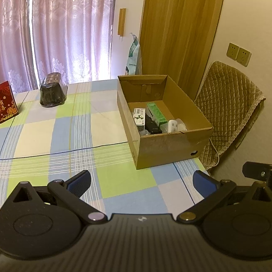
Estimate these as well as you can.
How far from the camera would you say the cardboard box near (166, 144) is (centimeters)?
About 38.2 centimeters
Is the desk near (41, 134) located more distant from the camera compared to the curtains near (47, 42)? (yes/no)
No
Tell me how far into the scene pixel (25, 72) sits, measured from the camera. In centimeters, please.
About 122.0 centimeters
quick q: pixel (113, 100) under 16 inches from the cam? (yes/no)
No
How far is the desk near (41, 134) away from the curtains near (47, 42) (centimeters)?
About 123.0 centimeters
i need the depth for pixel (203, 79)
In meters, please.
About 0.980 meters
